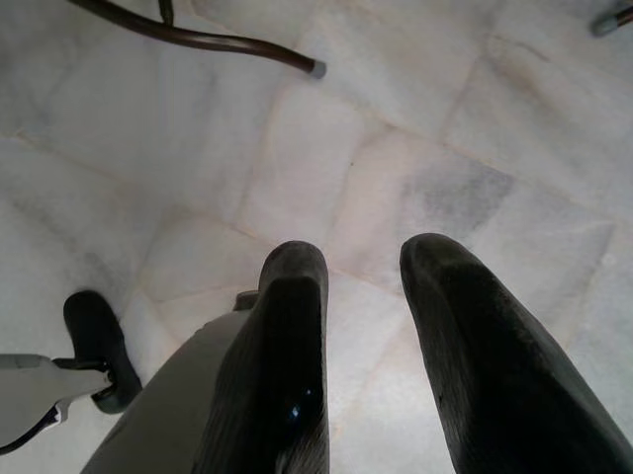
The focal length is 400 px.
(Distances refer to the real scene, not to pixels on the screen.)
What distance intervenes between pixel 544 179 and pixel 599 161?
0.328ft

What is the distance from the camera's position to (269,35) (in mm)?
645

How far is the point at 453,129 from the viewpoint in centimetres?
64.8

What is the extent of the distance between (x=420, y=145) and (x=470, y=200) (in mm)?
122

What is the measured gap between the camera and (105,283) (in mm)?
630

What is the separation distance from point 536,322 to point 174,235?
627mm

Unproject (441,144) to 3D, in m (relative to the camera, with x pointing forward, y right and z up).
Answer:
(0.647, 0.207, 0.142)

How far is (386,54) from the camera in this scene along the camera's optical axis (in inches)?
25.55

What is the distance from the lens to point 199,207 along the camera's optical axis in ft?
2.09

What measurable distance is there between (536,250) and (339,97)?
0.41m

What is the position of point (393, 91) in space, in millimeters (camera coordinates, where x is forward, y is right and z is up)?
(648, 128, 229)

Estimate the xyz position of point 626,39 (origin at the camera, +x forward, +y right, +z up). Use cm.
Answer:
(65.9, 52.2, 32.0)

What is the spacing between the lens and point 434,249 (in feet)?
0.28

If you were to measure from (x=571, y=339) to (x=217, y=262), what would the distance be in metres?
0.60

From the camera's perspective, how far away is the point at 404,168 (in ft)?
2.11

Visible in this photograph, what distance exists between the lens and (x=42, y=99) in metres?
0.64

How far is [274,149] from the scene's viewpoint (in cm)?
64.2

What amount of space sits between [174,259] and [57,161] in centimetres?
24.8
